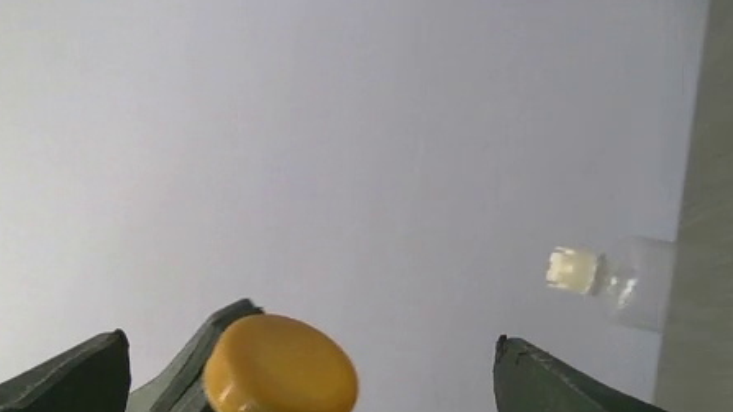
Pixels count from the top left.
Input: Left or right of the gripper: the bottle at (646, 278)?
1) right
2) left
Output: 1)
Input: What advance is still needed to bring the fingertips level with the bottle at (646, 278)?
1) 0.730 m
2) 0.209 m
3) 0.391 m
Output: 2)
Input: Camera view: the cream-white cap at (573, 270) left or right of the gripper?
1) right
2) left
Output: 1)
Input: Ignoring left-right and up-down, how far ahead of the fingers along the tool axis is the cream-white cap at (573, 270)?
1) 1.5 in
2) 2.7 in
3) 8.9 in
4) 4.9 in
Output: 3)
